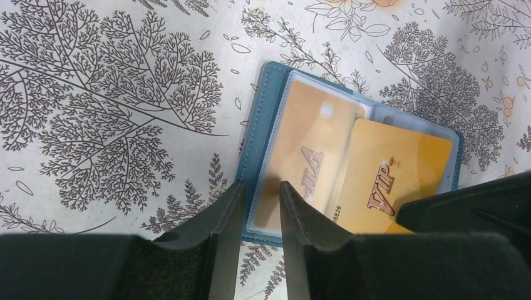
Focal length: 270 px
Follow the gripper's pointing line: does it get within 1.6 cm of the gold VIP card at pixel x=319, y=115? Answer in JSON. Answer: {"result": false}
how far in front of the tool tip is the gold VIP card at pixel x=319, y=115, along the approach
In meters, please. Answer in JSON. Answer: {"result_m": 0.037}
